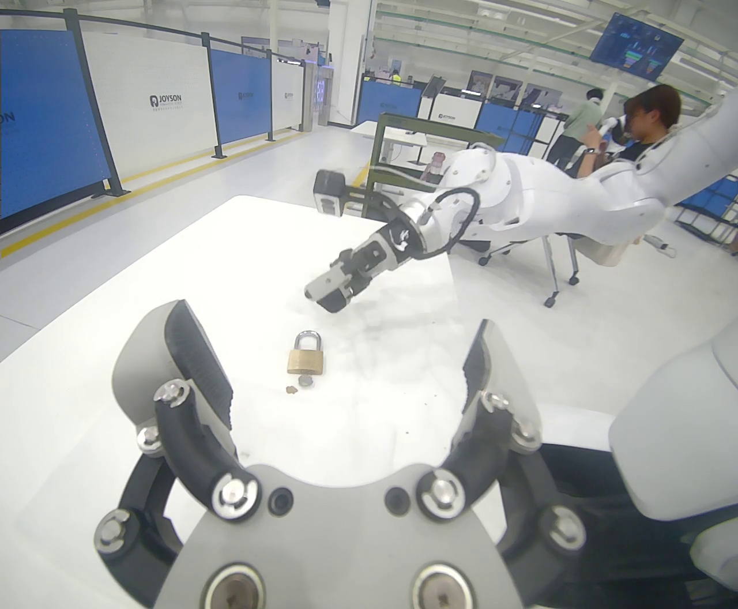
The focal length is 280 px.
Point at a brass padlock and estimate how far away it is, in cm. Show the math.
Pixel: (303, 362)
Opposite edges: (290, 352), (322, 352)
Apparent span = 322 - 290 = 32 px
Actual span ≈ 4.2 cm
Depth = focal length * actual span / apparent span = 280 * 4.2 / 32 = 36.8 cm
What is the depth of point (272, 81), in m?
3.77
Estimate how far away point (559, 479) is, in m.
0.61
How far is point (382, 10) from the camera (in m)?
3.98
